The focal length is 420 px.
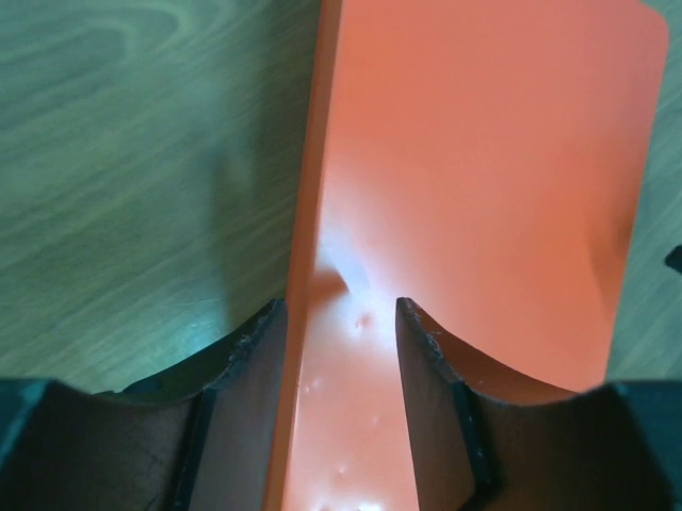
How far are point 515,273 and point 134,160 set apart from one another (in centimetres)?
18.5

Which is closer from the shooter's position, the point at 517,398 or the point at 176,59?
the point at 517,398

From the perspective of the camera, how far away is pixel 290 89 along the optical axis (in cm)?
21.0

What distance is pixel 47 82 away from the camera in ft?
0.533

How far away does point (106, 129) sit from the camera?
174 mm

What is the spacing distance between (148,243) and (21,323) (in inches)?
2.28

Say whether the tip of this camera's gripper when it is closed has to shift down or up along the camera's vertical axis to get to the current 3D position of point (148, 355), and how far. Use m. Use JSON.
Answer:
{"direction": "down", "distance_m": 0.030}

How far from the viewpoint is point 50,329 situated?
0.569ft

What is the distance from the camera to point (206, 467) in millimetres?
67

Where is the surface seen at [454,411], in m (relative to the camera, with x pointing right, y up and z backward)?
(0.020, -0.028, -0.072)

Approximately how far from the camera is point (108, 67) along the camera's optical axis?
17.1 centimetres

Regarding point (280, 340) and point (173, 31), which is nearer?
point (280, 340)

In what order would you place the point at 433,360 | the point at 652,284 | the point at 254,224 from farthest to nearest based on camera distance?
the point at 652,284 → the point at 254,224 → the point at 433,360

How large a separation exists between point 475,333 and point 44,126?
20.5 cm

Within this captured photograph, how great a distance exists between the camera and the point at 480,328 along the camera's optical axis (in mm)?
199

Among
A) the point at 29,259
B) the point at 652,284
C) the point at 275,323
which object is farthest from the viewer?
the point at 652,284

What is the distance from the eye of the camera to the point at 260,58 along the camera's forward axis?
0.201 meters

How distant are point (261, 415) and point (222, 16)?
0.573 feet

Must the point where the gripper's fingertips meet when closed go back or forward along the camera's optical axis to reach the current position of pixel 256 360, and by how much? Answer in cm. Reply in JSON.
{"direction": "back", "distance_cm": 4.8}

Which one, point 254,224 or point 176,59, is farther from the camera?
point 254,224

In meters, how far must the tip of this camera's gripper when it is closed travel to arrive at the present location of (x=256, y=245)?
0.079

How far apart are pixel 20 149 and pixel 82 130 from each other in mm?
23

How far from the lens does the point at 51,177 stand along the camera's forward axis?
0.167 metres

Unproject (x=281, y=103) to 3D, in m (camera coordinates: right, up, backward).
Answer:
(-0.030, 0.075, -0.209)

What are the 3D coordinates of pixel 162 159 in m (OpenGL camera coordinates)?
(-0.080, 0.042, -0.186)

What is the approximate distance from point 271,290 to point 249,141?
0.250ft

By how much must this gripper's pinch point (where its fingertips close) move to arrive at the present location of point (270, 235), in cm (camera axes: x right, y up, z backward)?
(-3.5, 2.7, -6.6)
